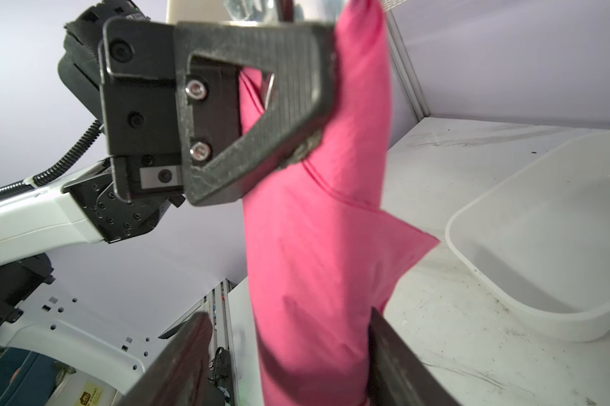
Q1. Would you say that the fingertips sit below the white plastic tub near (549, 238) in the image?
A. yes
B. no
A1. A

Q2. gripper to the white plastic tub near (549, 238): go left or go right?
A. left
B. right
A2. B

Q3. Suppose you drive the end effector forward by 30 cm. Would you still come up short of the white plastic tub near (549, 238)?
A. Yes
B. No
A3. B

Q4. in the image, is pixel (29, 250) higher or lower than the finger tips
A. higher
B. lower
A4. A

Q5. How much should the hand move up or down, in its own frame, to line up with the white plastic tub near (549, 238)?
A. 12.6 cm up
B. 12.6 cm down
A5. B

